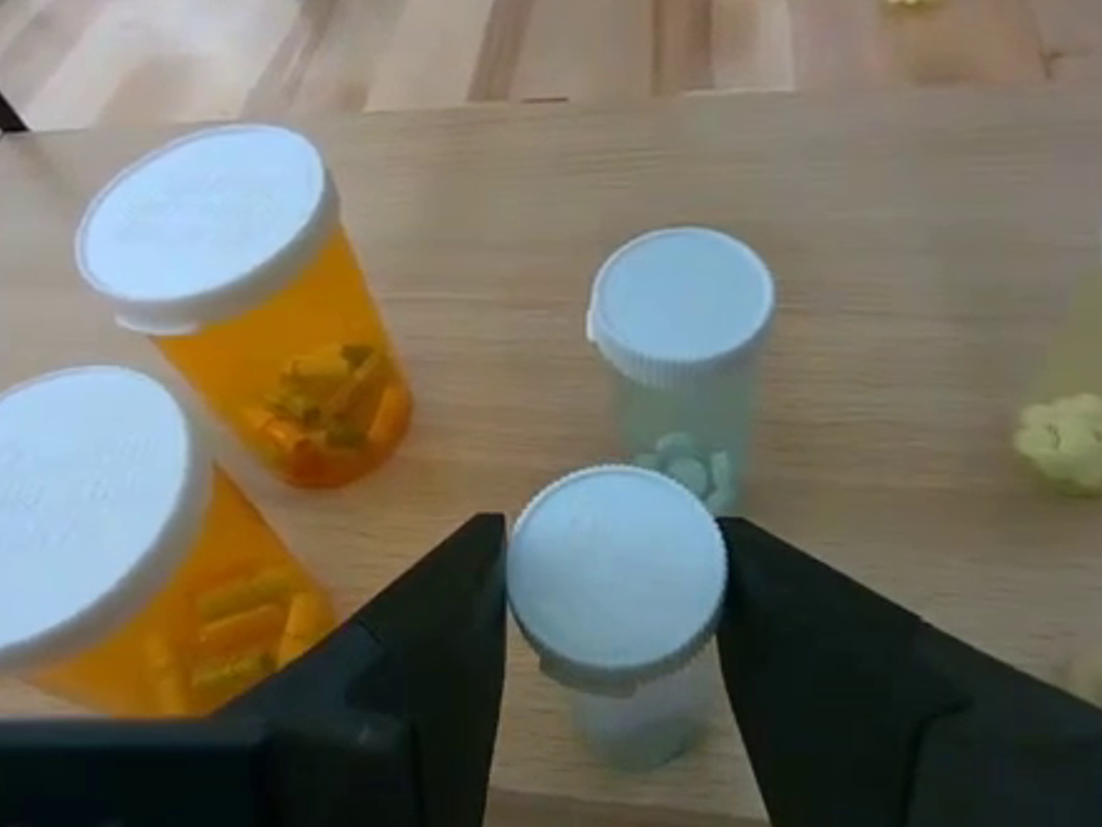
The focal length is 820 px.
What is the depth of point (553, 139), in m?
0.241
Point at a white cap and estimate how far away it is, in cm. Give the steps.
Pixel: (208, 223)
Opposite edges: (93, 284), (323, 169)
Size in the image = √((323 - 93)² + (284 - 169)²) = 257 px
Physical size ≈ 4.2 cm
Distance = focal length × physical size / size in the image = 820 × 4.2 / 257 = 13.4 cm
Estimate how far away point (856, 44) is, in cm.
32.0
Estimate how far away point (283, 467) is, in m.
0.179
